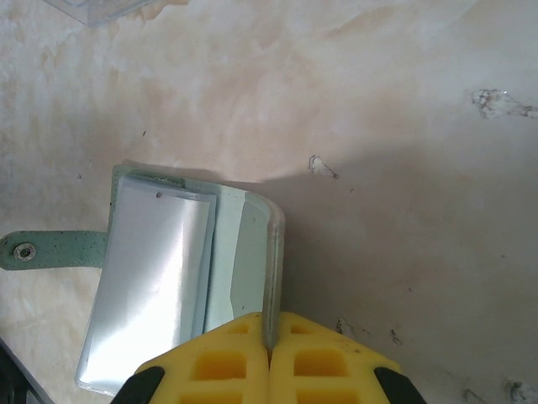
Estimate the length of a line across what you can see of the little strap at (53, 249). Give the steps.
True span: about 2.0 cm
Edge pixels: (53, 231), (53, 268)
Span in the image = 268 - 231 = 37 px
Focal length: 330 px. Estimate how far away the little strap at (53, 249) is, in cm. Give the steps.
Depth = focal length * true span / span in the image = 330 * 2.0 / 37 = 17.8 cm
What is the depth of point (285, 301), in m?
0.12
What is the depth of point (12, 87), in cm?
29.6
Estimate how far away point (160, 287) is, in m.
0.14
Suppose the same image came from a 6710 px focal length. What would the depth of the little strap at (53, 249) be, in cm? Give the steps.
Depth = focal length * true span / span in the image = 6710 * 2.0 / 37 = 362.7 cm
